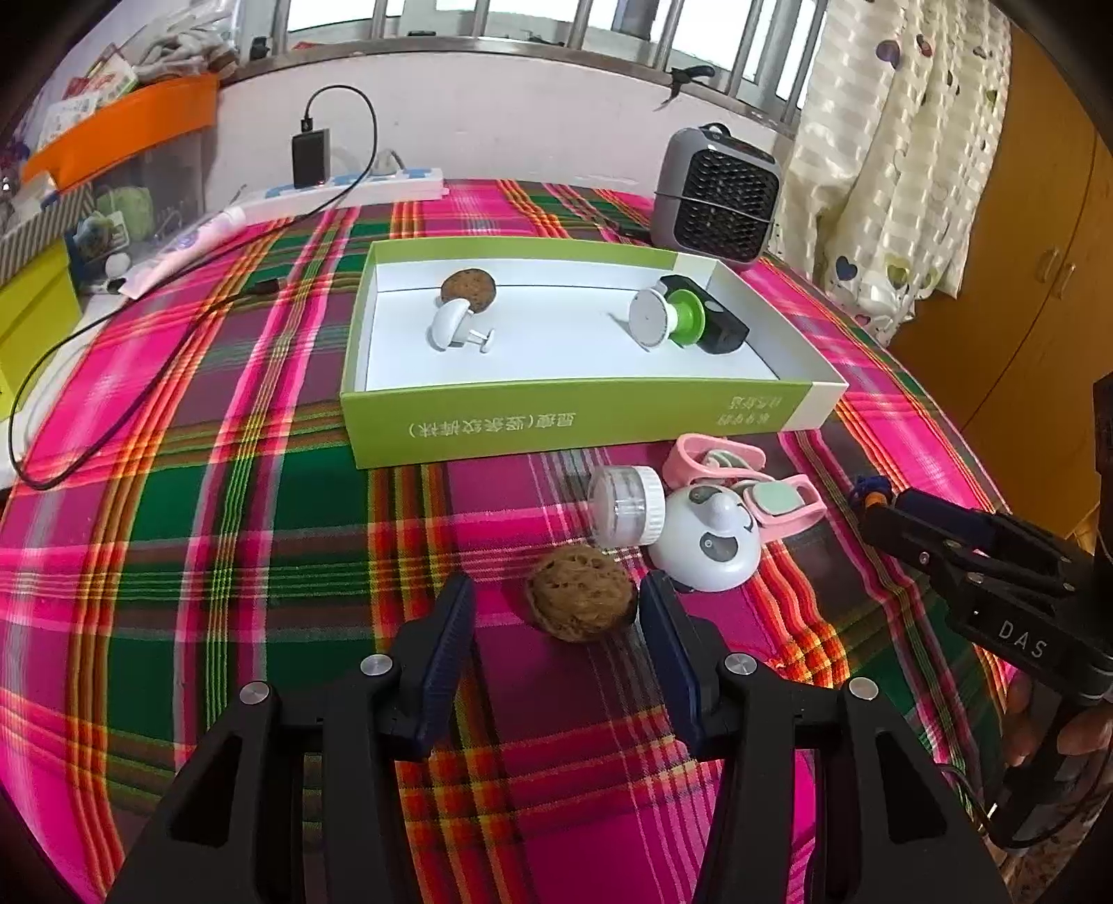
Which of the brown walnut-like ball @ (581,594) or the brown biscuit-like disc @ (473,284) would a wiper moving downward from the image's top border reach sooner? the brown biscuit-like disc
Which of the brown biscuit-like disc or the brown walnut-like ball has the larger y coordinate if y increases upward in the image? the brown biscuit-like disc
